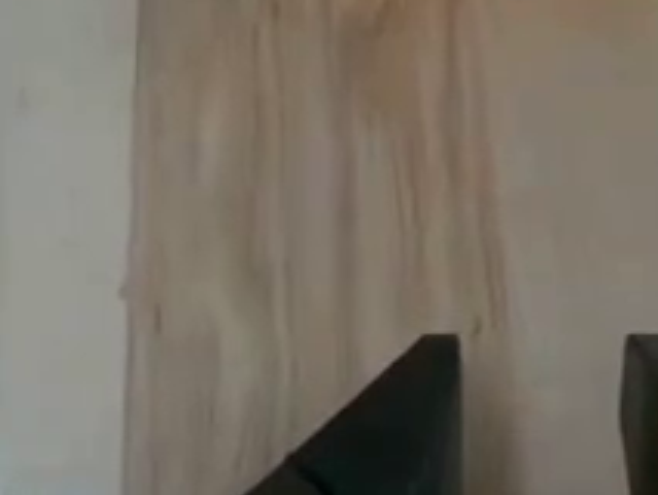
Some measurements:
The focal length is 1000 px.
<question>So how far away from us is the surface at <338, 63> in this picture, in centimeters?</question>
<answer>The camera is 13.6 centimeters from the surface at <338, 63>.</answer>
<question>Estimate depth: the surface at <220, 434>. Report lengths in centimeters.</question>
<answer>About 11.9 centimeters from the camera.</answer>
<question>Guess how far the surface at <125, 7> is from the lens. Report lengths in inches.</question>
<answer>5.5 inches or so.</answer>
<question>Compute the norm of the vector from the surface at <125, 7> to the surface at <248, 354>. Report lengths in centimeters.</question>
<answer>They're about 5.1 centimeters apart.</answer>
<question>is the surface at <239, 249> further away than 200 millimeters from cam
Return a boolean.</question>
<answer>false</answer>
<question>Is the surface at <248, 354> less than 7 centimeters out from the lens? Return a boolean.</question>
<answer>false</answer>
